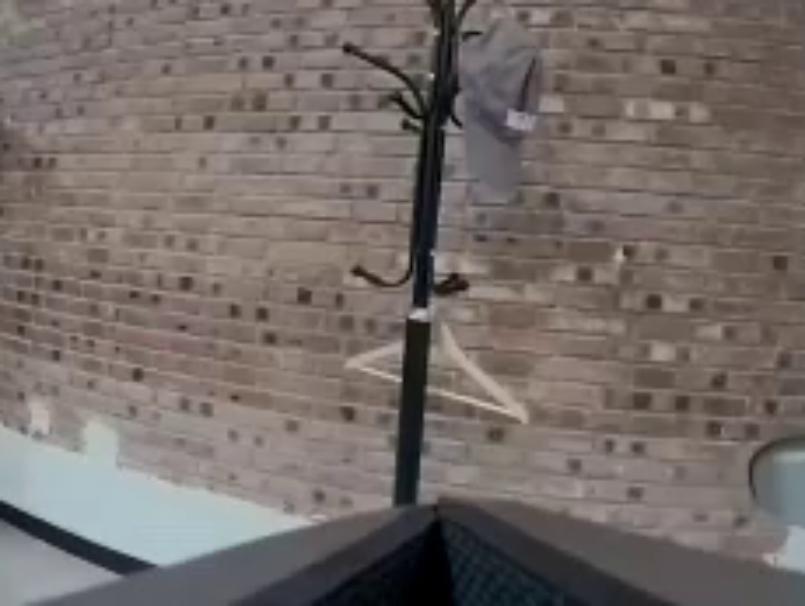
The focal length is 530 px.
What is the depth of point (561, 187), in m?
1.325
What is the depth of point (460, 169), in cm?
137.1
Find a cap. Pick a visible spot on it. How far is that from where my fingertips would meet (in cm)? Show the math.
Where the fingertips would meet: pixel (474, 483), depth ≈ 11.0 cm
Cap: pixel (502, 75), depth ≈ 81.8 cm
Forward = object depth − fingertip depth = 81.8 − 11.0 = 70.8 cm
Right of the fingertips ≈ 9.4 cm
Down from the fingertips ≈ -31.5 cm
Distance = √(forward² + right² + down²) = √(70.8² + 9.4² + (-31.5)²) = 78.1 cm
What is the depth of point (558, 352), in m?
1.297
